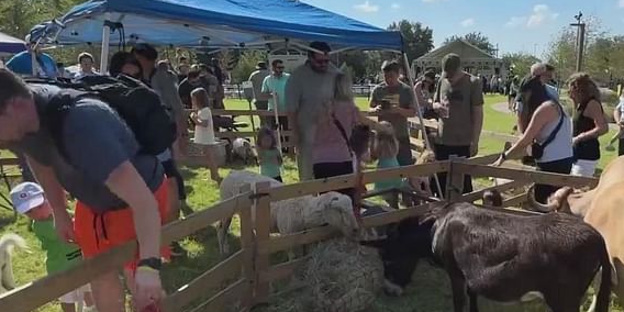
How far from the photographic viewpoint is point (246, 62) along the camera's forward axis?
140ft

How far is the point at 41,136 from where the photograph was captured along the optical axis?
1.76 m

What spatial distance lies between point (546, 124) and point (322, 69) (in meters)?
2.27

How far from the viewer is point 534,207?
4164mm

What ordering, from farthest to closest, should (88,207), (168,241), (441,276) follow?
1. (441,276)
2. (168,241)
3. (88,207)

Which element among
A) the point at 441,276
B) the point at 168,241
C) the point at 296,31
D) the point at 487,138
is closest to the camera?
the point at 168,241

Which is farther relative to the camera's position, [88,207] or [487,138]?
[487,138]

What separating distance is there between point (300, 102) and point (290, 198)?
3.96ft

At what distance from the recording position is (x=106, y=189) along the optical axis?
1963mm

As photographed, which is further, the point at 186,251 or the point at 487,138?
the point at 487,138

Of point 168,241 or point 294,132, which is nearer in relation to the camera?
point 168,241

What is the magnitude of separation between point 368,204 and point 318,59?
1.64m

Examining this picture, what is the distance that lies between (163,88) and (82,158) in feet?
13.4

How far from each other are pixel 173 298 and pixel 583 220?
297 centimetres

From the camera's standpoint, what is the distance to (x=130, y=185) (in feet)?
5.42

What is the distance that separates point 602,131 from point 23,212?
17.3 feet

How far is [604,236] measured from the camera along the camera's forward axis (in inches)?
114

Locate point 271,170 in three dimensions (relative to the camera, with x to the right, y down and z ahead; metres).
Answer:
(-0.52, 0.19, 5.64)

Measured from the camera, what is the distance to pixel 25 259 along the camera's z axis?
4672mm

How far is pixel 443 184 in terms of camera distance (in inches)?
244

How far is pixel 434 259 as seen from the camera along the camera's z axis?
148 inches

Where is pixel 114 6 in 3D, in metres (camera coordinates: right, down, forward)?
(-1.88, -1.43, 4.18)

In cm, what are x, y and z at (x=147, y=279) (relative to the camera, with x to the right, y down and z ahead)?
(-68, 51, 182)
